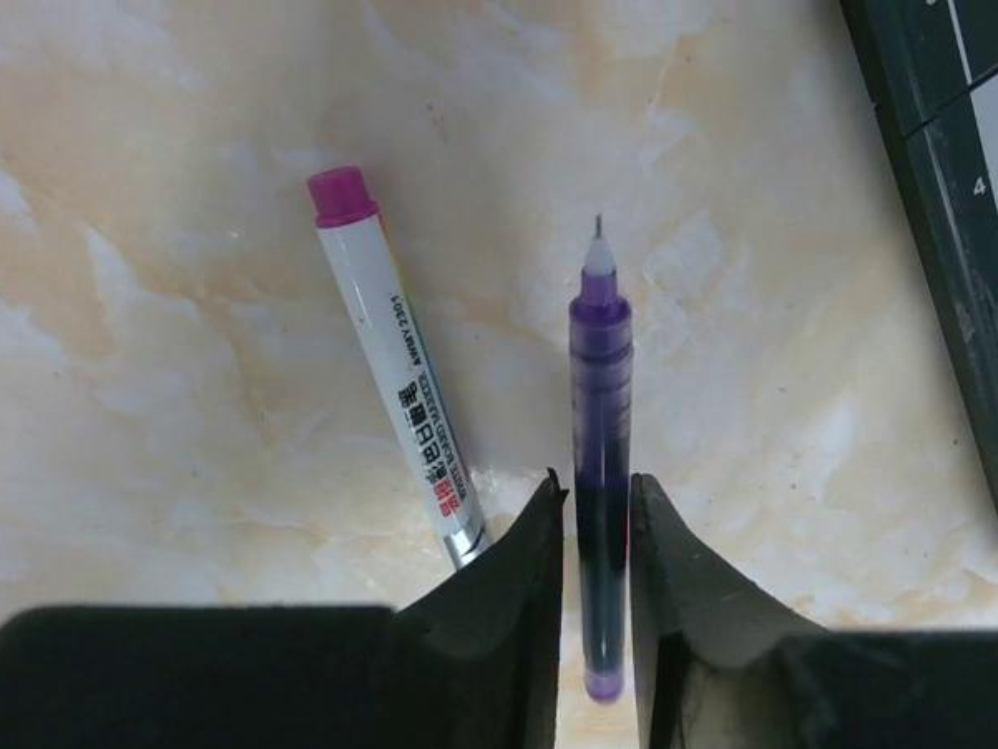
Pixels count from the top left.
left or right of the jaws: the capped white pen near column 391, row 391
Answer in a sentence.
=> Relative to the gripper, the capped white pen near column 391, row 391 is on the left.
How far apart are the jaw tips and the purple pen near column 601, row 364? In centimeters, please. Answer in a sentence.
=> The distance separating the purple pen near column 601, row 364 from the fingertips is 4.3 centimeters.
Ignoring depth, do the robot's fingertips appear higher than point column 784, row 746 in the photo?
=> Yes.
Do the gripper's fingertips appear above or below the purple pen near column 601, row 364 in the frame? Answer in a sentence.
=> The gripper's fingertips appear below the purple pen near column 601, row 364 in the frame.
